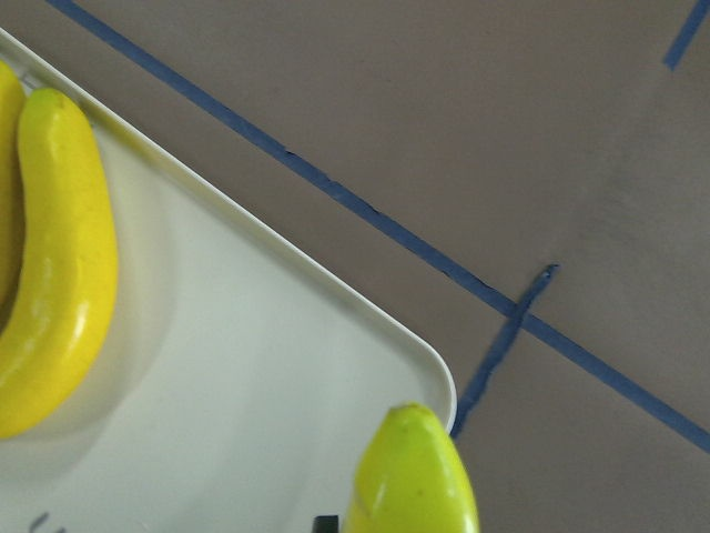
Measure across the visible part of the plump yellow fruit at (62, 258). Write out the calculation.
True span: about 16.8 cm
Edges: (49, 413), (76, 105)
Span in the image = sqrt((76 - 49)^2 + (413 - 105)^2) = 309 px
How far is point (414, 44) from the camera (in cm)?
34.0
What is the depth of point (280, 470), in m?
0.268
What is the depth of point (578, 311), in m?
0.301
